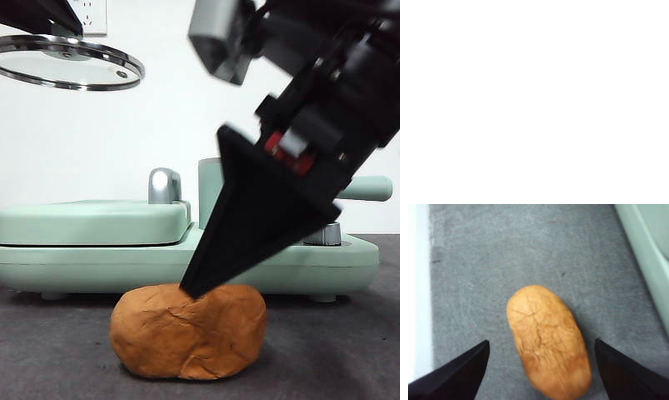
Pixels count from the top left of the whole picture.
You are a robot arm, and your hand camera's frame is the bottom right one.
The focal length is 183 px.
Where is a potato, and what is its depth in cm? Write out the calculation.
Position in the image: (547, 340)
Opposite edges: (519, 353), (580, 332)
Size in the image = sqrt((580 - 519)**2 + (353 - 332)**2) = 65 px
Actual size ~ 4.8 cm
Distance = focal length * actual size / size in the image = 183 * 4.8 / 65 = 13.5 cm
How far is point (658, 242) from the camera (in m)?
0.134
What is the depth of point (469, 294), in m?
0.194
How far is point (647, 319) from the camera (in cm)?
17.5
